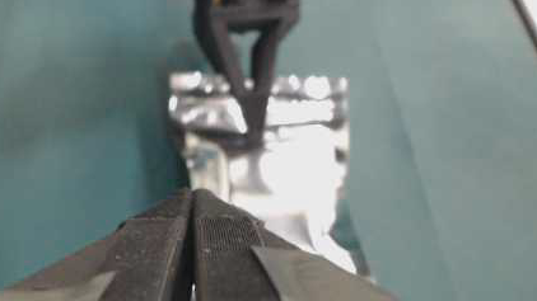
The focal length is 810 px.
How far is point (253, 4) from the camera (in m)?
0.474
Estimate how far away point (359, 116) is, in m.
0.571
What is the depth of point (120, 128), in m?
0.545
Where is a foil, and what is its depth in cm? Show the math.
Pixel: (285, 179)
Endpoints: (190, 181), (348, 164)
Apparent size = sqrt((348 - 190)**2 + (181 - 164)**2) = 159 px
Real size ~ 10.5 cm
Depth = focal length * real size / apparent size = 810 * 10.5 / 159 = 53.5 cm
